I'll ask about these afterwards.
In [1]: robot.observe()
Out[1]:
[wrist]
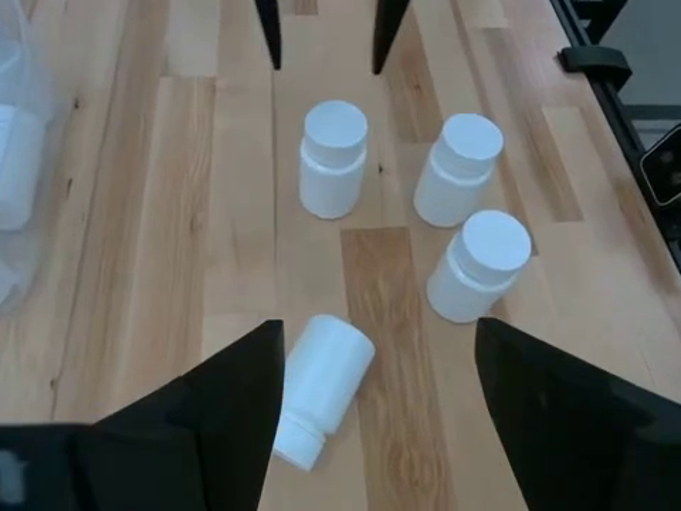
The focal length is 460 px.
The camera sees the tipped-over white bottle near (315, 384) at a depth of 22.1 cm.
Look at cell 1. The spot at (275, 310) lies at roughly 27.8 cm from the camera.
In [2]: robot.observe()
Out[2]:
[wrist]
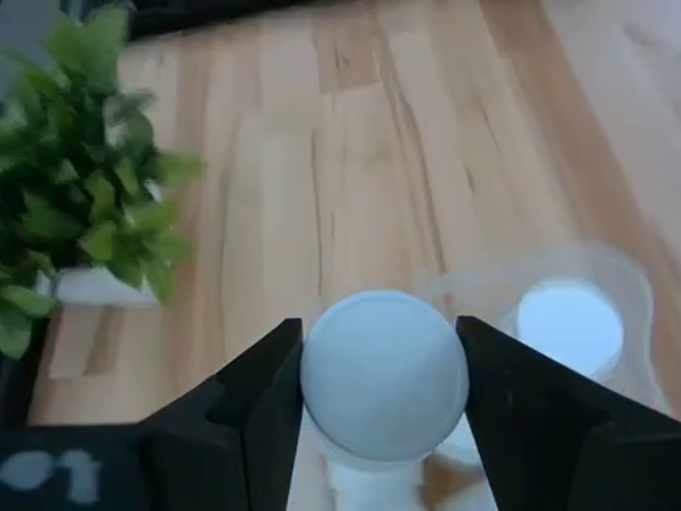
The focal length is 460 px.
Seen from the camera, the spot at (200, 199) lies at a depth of 31.3 cm.
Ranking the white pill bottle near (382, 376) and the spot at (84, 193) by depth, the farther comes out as the spot at (84, 193).
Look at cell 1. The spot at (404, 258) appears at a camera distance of 30.2 cm.
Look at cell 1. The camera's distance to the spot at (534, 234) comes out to 31.9 cm.
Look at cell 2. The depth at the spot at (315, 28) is 37.8 cm.
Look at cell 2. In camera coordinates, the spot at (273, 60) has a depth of 36.8 cm.
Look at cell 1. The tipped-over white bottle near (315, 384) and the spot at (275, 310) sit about 7.0 cm from each other.
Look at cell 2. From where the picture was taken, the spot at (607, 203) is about 26.1 cm away.
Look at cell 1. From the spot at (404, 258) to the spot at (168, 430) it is 25.4 cm.
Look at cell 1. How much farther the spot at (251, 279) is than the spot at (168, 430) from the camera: 23.0 cm.
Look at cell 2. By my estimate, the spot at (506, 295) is 24.5 cm from the camera.
